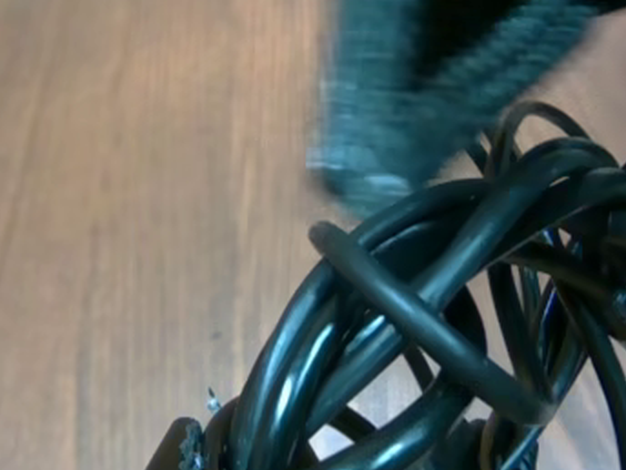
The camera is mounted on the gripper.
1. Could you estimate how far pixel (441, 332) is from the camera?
Looks like 7.8 cm.
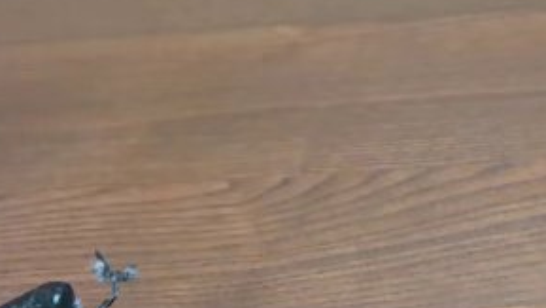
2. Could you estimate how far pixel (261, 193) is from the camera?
Looks like 39.8 cm.
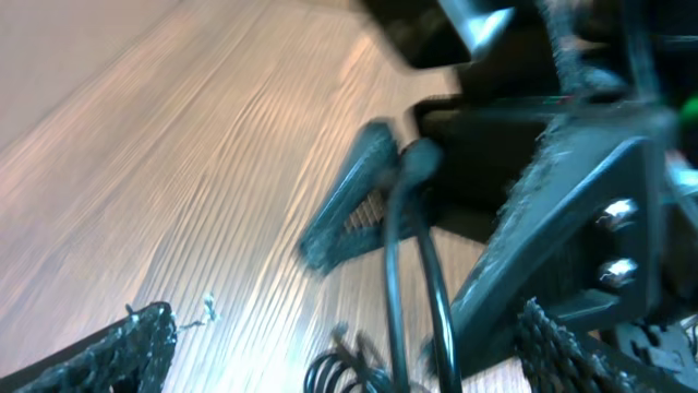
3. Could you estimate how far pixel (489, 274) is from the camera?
Looks like 8.6 cm.
